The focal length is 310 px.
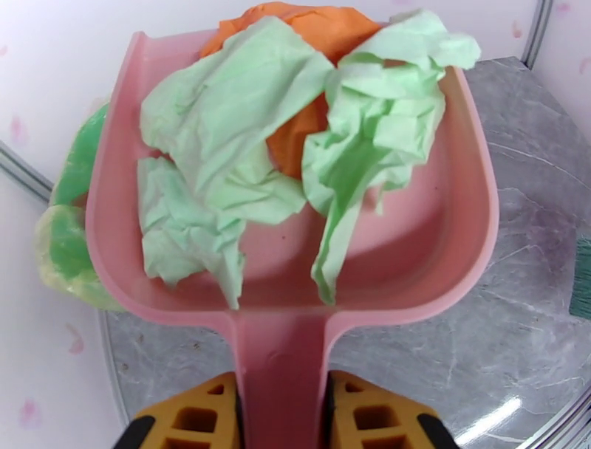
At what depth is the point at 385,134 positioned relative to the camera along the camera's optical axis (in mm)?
91

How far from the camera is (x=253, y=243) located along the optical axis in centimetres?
10.9

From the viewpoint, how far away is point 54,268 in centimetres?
19.7

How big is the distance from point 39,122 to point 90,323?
1.222ft

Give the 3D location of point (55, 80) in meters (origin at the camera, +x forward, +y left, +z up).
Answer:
(0.307, 0.342, 0.221)

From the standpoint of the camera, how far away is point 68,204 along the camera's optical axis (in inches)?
10.10

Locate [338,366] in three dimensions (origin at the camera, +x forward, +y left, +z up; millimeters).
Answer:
(380, -66, -179)

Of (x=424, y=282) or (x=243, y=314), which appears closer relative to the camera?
(x=243, y=314)

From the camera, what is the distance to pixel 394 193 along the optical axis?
108 millimetres

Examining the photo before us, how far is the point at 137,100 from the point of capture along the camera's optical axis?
0.11 metres

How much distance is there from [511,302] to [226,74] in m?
0.47

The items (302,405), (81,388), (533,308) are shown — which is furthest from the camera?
(81,388)

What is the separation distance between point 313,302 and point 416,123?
0.228 ft

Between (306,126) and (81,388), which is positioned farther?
(81,388)

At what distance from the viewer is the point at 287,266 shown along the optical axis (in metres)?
0.11

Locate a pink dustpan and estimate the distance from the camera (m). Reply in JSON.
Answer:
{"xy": [295, 296], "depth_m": 0.105}

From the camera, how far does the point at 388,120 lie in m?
0.09

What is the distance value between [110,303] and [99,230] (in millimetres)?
151
